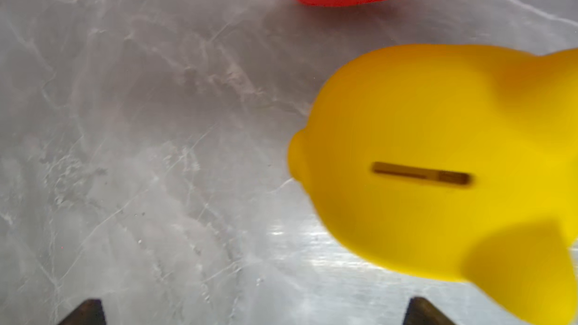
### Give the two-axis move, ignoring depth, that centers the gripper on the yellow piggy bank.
right: 6.6 centimeters, up: 2.9 centimeters

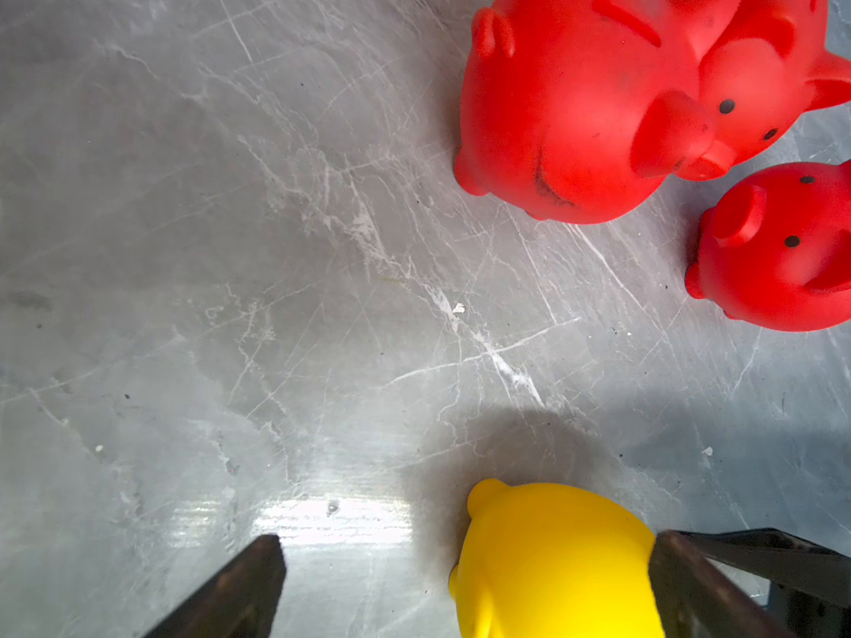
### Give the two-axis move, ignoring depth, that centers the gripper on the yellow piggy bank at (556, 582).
right: 3.7 centimeters, down: 7.3 centimeters

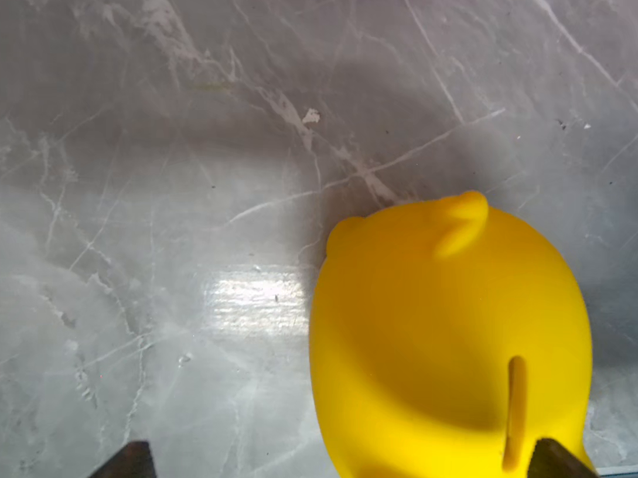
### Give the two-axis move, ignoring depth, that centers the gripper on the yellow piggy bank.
right: 2.7 centimeters, up: 1.2 centimeters

